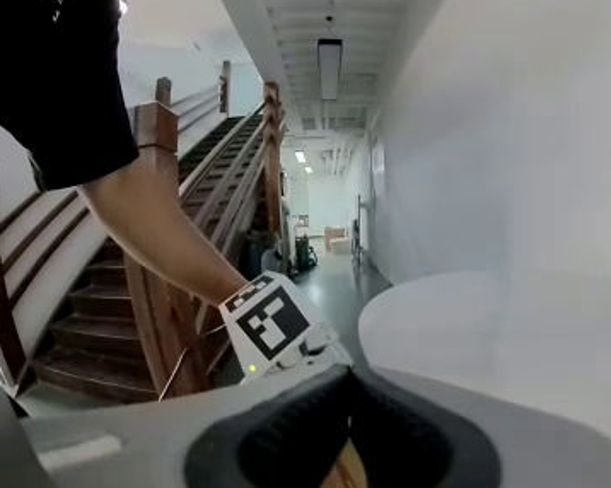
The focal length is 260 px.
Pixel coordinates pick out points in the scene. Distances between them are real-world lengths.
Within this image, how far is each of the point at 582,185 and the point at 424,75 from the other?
1695 mm

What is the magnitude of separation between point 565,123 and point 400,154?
2142 mm

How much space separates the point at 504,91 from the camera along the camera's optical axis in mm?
751

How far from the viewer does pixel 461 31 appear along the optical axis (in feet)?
3.234

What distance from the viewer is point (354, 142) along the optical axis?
4486mm

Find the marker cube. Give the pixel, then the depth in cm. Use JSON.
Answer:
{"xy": [273, 323], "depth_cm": 23.0}

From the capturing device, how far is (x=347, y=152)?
14.838 feet

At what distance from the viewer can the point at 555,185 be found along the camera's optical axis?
1.802 feet

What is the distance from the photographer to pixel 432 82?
1.489 meters

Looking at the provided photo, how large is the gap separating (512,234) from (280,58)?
11.255ft

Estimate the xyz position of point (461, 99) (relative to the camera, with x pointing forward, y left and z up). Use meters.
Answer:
(1.122, -0.839, 0.807)

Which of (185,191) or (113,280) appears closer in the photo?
(185,191)

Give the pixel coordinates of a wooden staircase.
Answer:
(79, 299)

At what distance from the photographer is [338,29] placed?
2.415 m

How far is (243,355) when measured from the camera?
0.219m

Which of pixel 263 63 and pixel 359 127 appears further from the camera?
pixel 359 127

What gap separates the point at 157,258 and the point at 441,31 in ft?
6.590

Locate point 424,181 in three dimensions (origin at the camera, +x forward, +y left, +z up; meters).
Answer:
(1.823, -0.922, 0.493)

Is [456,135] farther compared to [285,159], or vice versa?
[285,159]
